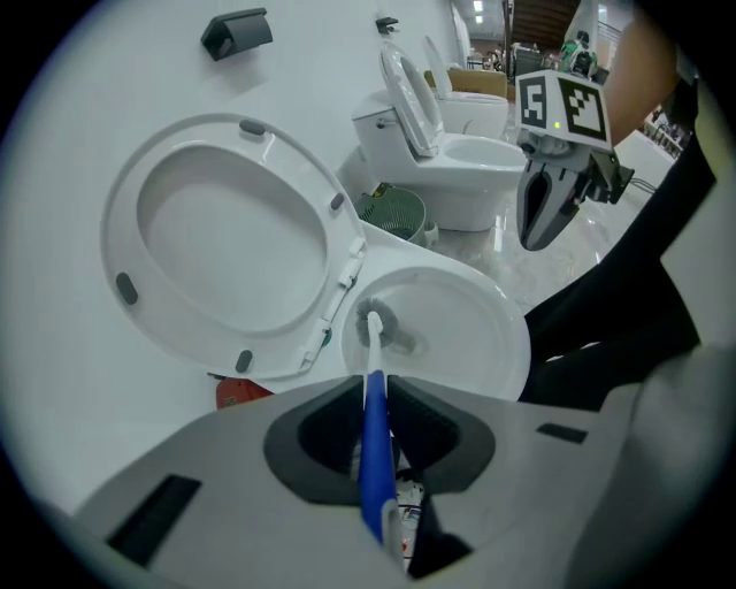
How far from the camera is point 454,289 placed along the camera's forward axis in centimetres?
38.9

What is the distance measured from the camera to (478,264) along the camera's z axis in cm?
74.7

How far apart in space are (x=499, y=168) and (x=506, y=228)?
1.425ft

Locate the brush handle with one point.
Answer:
(373, 461)

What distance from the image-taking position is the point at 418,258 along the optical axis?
1.279ft

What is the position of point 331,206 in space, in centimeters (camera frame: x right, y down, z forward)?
(-7.0, -16.0, 29.6)

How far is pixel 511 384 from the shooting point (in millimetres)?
236

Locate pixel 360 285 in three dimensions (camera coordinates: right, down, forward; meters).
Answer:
(-0.022, -0.017, 0.404)

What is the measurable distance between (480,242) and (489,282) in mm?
617

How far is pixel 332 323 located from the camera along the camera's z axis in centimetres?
38.2

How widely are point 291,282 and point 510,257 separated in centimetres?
93.8

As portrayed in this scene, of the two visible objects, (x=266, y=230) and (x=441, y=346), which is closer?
(x=266, y=230)

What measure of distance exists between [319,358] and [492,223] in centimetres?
102.9

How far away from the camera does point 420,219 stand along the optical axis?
0.652m

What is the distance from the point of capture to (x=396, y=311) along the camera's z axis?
0.493m

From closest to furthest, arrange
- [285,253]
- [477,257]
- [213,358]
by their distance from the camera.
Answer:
[213,358], [285,253], [477,257]

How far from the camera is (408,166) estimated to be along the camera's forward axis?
58.6 centimetres

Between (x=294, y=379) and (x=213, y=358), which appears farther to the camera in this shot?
(x=294, y=379)
